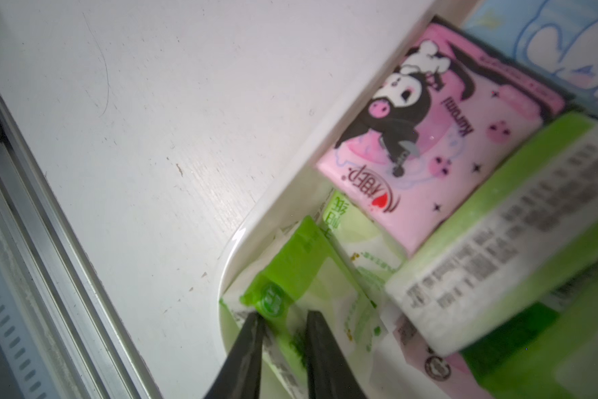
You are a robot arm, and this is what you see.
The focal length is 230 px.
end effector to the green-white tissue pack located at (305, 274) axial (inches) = 0.4
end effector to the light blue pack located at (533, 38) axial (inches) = 1.2
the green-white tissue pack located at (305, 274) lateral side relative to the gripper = right
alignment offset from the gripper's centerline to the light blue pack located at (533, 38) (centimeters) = 8.7 right, then 9.8 up
